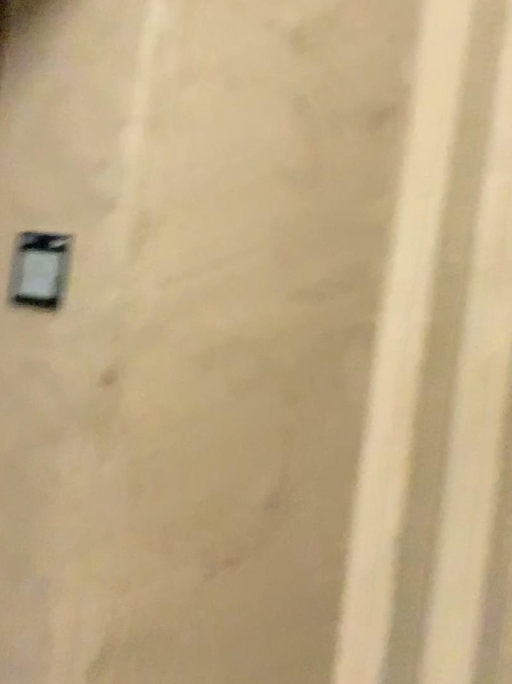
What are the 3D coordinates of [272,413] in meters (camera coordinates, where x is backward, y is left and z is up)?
(-3.04, -0.05, -0.21)

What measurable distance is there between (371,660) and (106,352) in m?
1.35

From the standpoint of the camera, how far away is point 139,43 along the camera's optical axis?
260 cm

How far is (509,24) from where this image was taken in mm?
3259

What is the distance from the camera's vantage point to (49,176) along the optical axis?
9.04ft

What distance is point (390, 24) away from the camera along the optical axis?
10.4 ft

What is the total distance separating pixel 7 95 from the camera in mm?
2887

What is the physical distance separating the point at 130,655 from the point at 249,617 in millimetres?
424

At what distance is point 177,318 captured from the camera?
109 inches

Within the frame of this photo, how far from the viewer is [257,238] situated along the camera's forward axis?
2.93m

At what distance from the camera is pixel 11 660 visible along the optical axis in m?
2.72

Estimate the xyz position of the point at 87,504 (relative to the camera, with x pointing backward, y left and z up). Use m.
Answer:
(-2.63, 0.43, -0.42)

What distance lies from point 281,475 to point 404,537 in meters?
0.48

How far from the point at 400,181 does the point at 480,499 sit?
1018 millimetres

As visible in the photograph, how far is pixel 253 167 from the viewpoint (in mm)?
2889

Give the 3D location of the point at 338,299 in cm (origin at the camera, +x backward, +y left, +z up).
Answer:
(-318, -26, 13)
